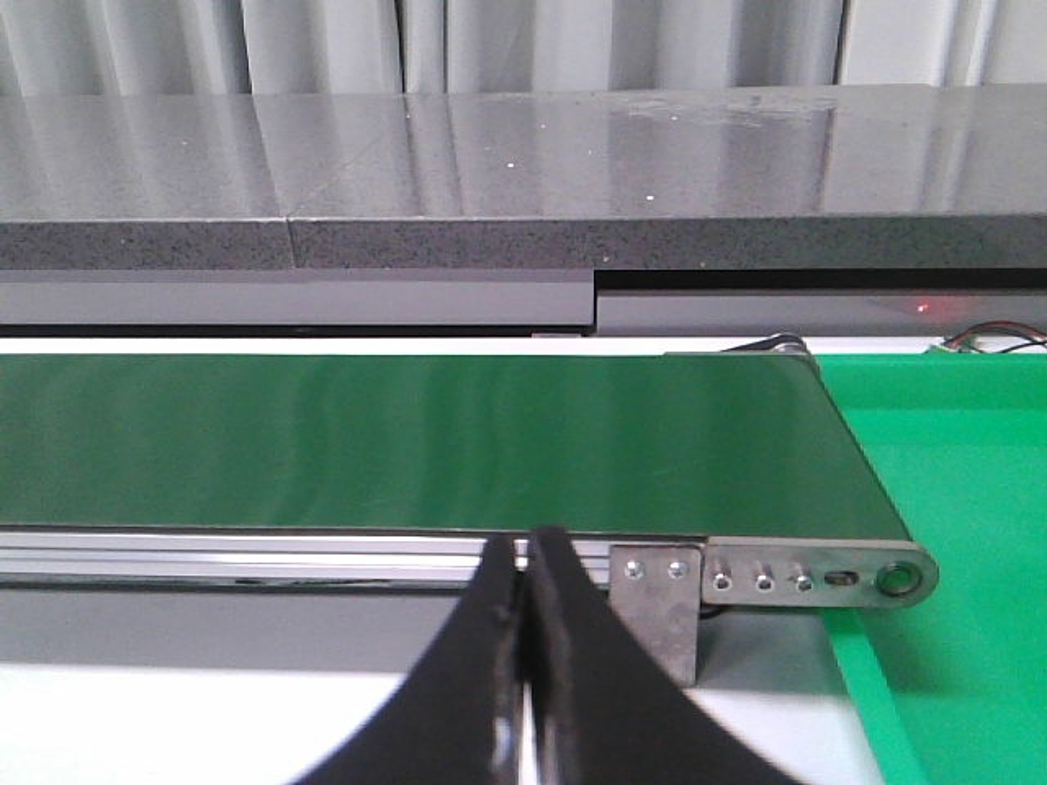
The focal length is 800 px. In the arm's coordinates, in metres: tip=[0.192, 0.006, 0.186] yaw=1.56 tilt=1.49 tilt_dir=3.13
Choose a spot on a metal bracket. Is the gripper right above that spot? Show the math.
Metal bracket: pixel (655, 605)
Spot straight below the gripper: below the image
Offset right in the image ≈ 0.046 m
Offset up in the image ≈ 0.146 m
Image right, in the arm's axes = (cos(yaw), sin(yaw)) = (cos(1.56), sin(1.56)) = (0.011, 1.000)
Image up, in the arm's axes = (-sin(yaw), cos(yaw)) = (-1.000, 0.011)
Move = offset right × image right + offset up × image up = 0.046 × (0.011, 1.000) + 0.146 × (-1.000, 0.011) = (-0.145, 0.048) m
New position = tip + move = (0.192, 0.006) + (-0.145, 0.048) = (0.047, 0.054) m
Length of the move = √((-0.145)² + 0.048²) = 0.153 m
Lined up (within 0.02 m)? 0.153 ≥ 0.02, so no
